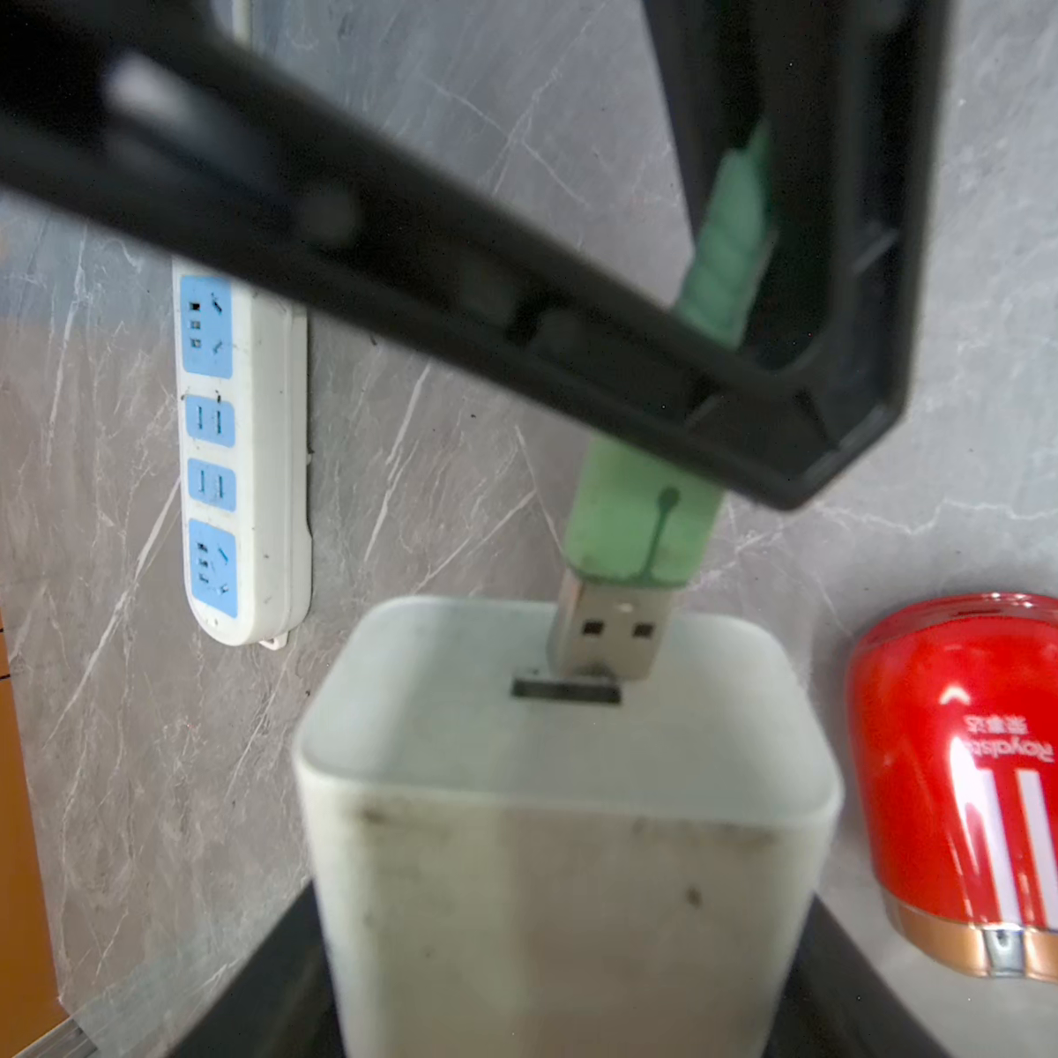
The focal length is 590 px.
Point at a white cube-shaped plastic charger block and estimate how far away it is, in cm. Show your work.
Position in the image: (551, 779)
Edges: (304, 827), (834, 827)
Apparent size = 834 - 304 = 530 px
True size ≈ 4.9 cm
Distance from the camera = focal length × true size / apparent size = 590 × 4.9 / 530 = 5.5 cm
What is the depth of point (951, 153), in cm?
12.6
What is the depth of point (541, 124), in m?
0.174
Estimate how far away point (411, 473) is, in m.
0.219
